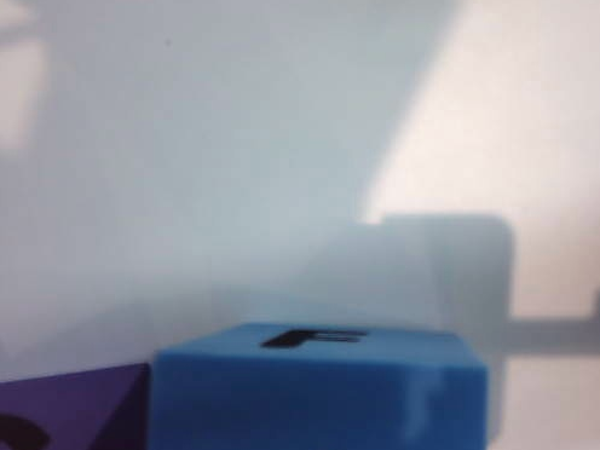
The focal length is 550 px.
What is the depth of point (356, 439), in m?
0.079
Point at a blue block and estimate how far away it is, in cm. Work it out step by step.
Position in the image: (289, 430)
Endpoints: (149, 430), (484, 430)
Size in pixels = 484 - 149 = 335 px
Actual size ≈ 4.8 cm
Distance from the camera = focal length × actual size / size in pixels = 550 × 4.8 / 335 = 7.9 cm
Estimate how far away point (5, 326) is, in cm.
13.0
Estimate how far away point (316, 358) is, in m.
0.081
